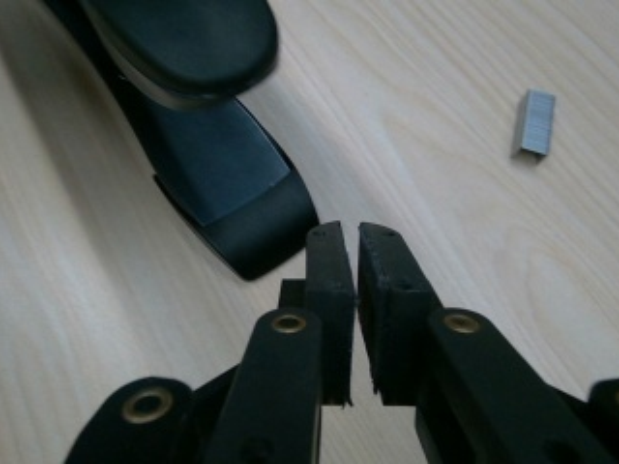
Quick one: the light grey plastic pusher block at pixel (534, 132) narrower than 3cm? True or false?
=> True
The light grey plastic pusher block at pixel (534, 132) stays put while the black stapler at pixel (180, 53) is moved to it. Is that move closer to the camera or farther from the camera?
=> farther
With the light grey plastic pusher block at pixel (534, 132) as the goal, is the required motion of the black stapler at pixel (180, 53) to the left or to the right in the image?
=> right
